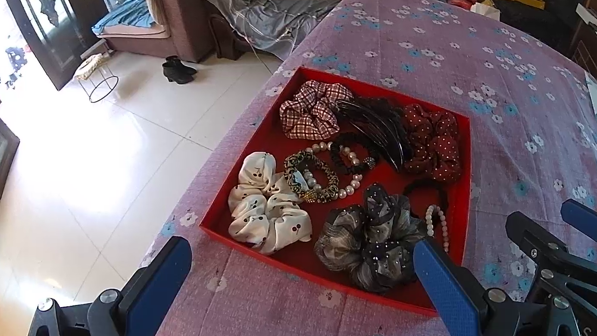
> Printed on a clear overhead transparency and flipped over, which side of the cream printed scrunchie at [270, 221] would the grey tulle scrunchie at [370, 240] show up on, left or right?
left
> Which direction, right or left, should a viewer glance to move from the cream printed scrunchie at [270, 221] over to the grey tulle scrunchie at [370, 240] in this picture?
right
